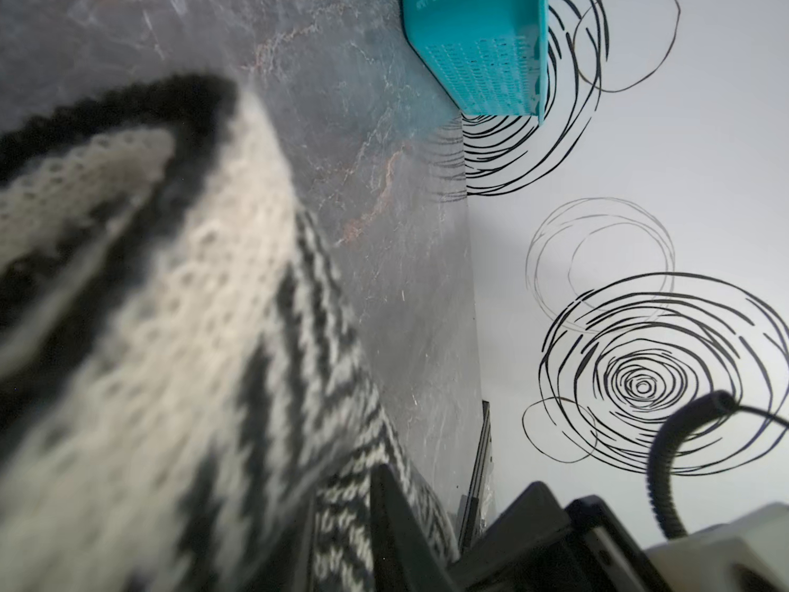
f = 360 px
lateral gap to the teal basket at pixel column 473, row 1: 4 in right
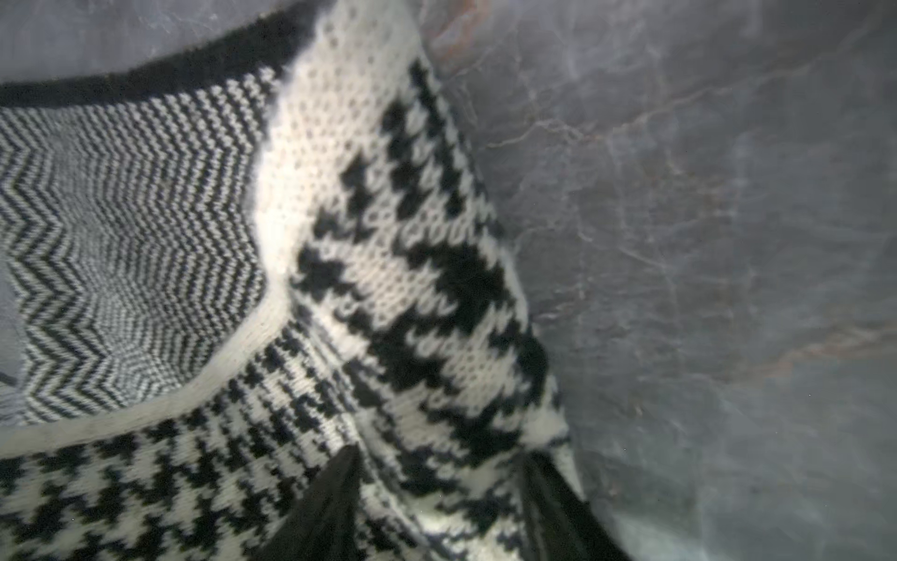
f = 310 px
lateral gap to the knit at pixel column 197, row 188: 4 in left
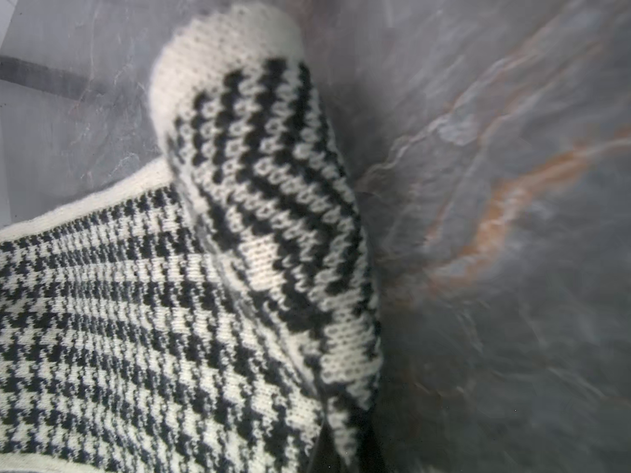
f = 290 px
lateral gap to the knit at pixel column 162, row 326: 4 in left
